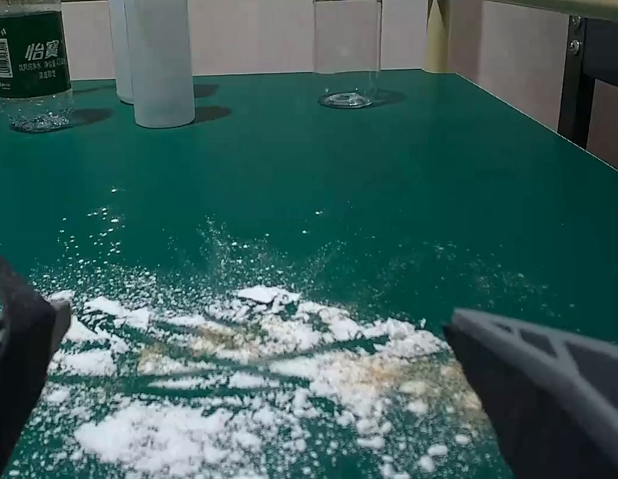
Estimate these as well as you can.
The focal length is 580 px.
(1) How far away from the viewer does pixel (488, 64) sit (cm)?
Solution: About 169.8 centimeters.
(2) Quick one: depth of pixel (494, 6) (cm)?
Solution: About 162.5 centimeters.
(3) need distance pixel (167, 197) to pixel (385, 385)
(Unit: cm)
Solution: About 18.7 centimeters.
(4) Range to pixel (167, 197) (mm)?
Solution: About 326 millimeters.
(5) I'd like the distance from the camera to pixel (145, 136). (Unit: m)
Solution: About 0.433 meters.
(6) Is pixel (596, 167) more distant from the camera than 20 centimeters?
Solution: Yes.
